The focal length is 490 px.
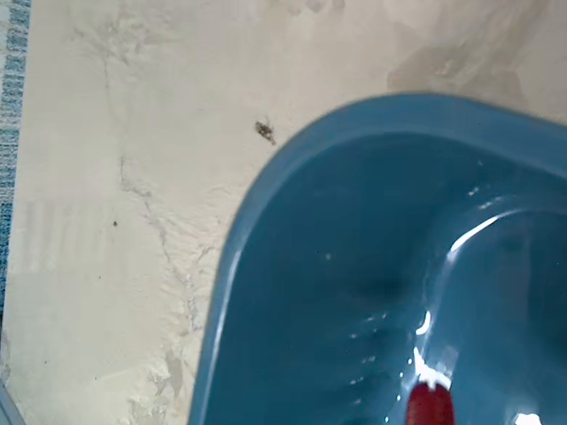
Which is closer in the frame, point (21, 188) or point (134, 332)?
point (134, 332)

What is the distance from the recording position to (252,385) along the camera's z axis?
0.124m

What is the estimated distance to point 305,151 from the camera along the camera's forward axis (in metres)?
0.088

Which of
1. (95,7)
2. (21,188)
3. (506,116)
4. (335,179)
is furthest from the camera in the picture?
(21,188)

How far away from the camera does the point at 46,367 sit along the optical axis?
39.6 cm

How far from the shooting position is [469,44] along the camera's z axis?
13.3 cm

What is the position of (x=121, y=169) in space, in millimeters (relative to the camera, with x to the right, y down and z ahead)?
(-80, -21, 298)

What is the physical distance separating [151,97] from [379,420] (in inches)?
7.37

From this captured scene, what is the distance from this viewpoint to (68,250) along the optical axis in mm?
357

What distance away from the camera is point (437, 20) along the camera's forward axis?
141 mm

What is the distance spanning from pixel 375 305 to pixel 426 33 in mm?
78

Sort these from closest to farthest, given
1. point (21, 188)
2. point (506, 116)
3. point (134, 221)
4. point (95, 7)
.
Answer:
point (506, 116) < point (134, 221) < point (95, 7) < point (21, 188)

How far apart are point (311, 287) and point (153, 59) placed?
0.598 ft

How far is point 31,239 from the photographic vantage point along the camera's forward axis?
401 mm

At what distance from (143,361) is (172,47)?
15.2 centimetres

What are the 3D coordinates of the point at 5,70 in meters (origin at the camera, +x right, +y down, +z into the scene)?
(-0.201, -0.102, 0.454)

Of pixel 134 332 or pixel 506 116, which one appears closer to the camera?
pixel 506 116

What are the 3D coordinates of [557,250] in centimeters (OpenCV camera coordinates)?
(7.0, 0.9, 11.2)

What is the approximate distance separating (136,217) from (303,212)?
19.8cm

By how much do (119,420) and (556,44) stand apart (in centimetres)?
29.8

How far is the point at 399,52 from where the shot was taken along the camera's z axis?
15.3 centimetres

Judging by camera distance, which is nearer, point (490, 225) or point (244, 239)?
point (244, 239)

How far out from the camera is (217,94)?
22.9 cm
